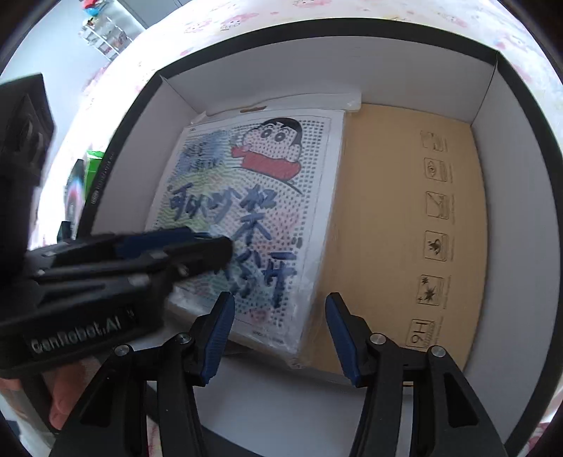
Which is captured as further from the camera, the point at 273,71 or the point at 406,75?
the point at 273,71

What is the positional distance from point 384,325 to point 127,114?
317mm

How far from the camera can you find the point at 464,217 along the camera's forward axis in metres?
0.120

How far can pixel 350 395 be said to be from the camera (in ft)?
0.417

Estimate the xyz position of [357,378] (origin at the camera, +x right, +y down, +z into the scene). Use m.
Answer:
(0.029, 0.051, 0.065)

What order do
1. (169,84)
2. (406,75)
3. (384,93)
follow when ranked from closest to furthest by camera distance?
(406,75) < (384,93) < (169,84)

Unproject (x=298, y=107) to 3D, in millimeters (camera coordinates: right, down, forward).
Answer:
(18, -126, 176)

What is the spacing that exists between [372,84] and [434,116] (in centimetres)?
6.7

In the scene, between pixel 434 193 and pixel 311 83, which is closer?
pixel 434 193

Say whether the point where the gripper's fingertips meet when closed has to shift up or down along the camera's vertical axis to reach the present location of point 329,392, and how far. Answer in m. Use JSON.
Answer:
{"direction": "down", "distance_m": 0.079}

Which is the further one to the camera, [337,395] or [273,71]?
[273,71]

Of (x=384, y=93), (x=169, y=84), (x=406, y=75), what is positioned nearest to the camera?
(x=406, y=75)

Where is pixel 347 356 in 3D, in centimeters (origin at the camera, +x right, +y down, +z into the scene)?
(2.9, 4.8, 7.7)

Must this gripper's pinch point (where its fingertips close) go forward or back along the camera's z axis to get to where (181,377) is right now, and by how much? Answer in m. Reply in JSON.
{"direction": "back", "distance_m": 0.078}

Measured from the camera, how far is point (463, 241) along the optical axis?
117 millimetres

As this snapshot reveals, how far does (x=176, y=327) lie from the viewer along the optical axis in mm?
180

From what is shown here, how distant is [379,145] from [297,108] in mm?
82

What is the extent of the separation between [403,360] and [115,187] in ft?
0.915

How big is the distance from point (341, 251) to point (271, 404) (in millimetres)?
137

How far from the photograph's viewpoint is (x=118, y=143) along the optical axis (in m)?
0.173

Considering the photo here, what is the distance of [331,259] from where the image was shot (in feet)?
0.477

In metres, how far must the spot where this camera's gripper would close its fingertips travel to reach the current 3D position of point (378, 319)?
0.069

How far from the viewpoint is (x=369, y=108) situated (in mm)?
157

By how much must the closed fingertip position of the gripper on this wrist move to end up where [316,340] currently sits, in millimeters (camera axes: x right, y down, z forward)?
(25, 33, 9)

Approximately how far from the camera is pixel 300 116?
169 mm

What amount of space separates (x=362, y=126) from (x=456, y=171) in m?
0.089

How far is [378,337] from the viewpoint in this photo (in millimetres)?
77
